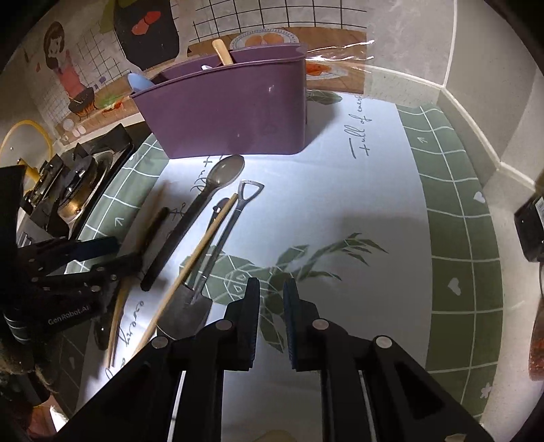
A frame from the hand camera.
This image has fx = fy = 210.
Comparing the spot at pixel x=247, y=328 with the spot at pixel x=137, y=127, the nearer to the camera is the spot at pixel x=247, y=328.
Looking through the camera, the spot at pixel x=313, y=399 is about 103mm away.
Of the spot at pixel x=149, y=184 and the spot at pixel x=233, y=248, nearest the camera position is the spot at pixel x=233, y=248.
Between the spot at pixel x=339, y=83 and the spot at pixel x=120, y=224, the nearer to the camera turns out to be the spot at pixel x=120, y=224.
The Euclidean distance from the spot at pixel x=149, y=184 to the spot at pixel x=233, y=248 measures 154mm.
